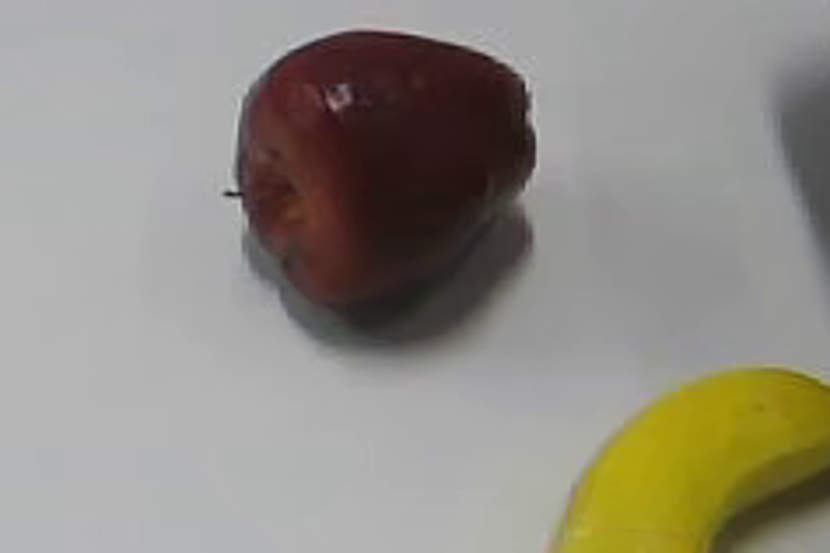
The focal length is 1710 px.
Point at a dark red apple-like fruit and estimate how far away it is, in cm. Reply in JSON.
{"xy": [379, 138], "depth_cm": 45.1}
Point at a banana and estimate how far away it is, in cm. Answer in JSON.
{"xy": [740, 435], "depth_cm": 41.4}
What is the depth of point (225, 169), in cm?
53.4
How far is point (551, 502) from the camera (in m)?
0.441
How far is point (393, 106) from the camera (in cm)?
45.3
